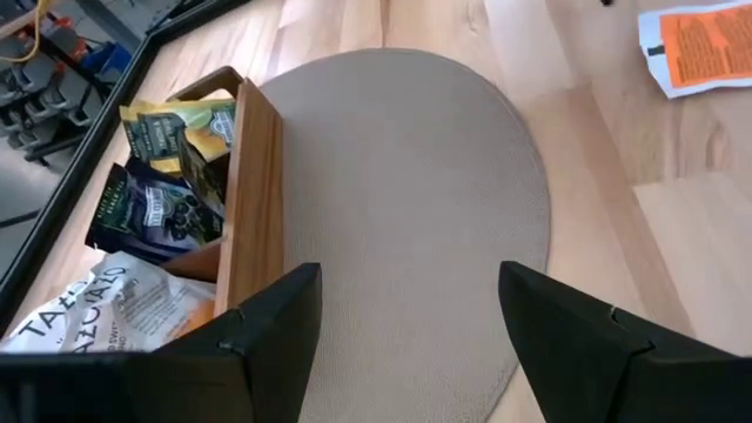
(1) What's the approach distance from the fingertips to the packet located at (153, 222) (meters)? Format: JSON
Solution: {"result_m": 0.12}
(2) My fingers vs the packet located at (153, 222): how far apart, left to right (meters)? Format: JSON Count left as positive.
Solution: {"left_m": 0.15}
